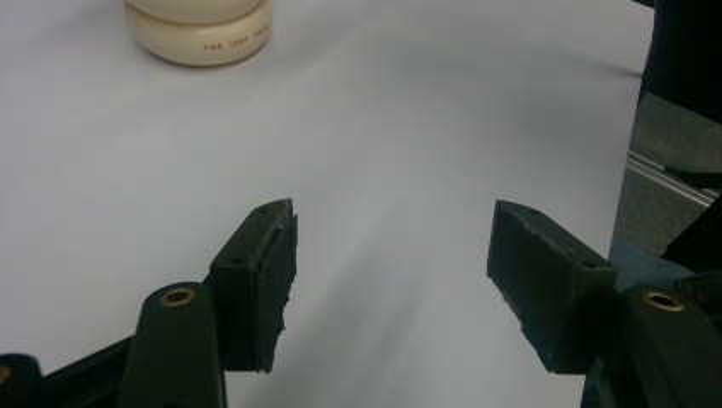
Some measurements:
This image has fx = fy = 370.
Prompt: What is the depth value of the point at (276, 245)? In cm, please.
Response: 8.2 centimeters.

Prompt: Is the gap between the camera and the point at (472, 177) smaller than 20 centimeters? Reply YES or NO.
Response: NO.

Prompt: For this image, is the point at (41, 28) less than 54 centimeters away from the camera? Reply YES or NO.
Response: YES.

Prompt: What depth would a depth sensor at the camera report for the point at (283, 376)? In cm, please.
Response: 16.0 centimeters.

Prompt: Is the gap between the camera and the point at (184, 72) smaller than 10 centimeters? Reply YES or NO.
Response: NO.

